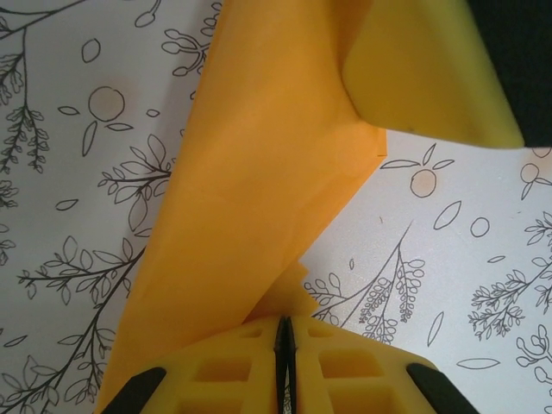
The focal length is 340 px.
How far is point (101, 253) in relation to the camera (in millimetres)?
88

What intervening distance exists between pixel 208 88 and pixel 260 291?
55 mm

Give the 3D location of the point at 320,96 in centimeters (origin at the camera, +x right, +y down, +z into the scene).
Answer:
(1.1, -2.8, 8.5)

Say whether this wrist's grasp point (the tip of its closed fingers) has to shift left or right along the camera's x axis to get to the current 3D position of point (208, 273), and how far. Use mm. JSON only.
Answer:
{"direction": "left", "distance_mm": 20}

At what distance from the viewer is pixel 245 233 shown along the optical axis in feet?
0.29

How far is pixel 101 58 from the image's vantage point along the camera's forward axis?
0.282 feet

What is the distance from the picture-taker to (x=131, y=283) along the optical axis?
0.09 metres

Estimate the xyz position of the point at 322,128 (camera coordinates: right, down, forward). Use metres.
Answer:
(0.011, -0.021, 0.087)

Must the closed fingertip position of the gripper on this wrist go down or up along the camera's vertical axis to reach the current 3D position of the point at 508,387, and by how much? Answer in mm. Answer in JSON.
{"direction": "down", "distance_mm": 22}

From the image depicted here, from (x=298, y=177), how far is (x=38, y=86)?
70 mm

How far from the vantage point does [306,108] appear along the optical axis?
0.09 metres

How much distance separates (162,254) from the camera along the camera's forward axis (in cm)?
8.7

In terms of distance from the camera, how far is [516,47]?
1.75 inches

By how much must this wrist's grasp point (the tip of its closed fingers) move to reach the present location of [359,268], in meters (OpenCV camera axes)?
(0.021, -0.017, 0.003)

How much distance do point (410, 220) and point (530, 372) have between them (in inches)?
2.49

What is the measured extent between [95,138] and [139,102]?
0.01 meters

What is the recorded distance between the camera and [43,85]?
0.277ft

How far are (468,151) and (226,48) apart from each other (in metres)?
0.07

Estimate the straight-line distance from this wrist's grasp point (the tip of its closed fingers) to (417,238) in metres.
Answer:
0.05

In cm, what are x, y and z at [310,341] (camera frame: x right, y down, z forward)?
(0.7, 2.9, 7.2)

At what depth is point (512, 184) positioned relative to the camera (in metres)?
0.10

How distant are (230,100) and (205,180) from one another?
0.02m
